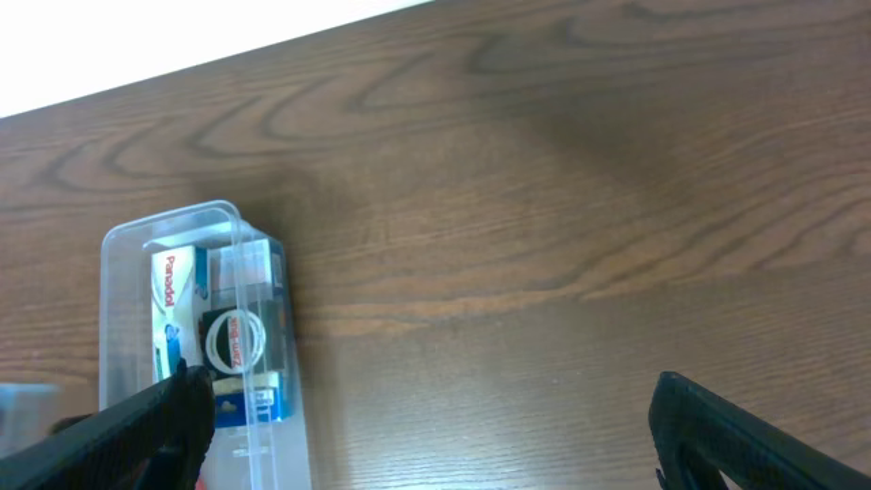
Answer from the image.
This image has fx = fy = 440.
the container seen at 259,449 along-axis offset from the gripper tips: 20 centimetres.
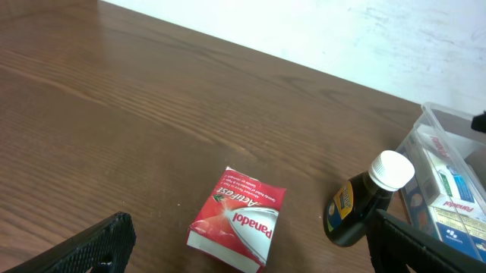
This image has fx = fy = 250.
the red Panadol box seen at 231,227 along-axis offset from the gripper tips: 9 centimetres.
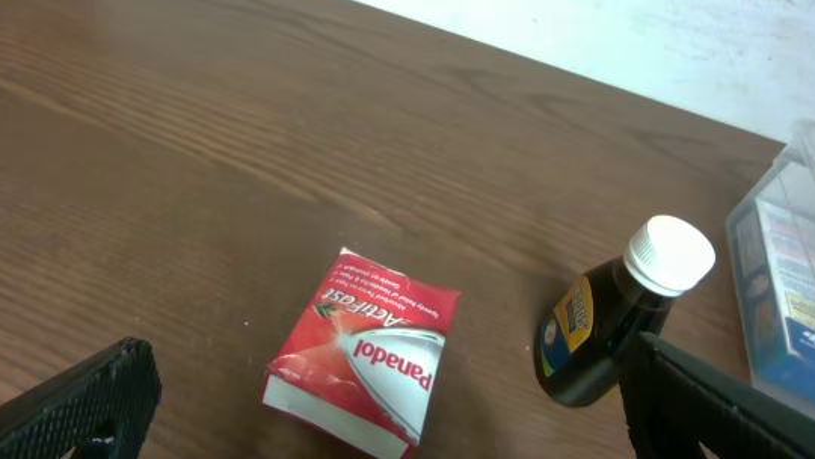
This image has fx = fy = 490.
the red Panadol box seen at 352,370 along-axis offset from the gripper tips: 9 centimetres.
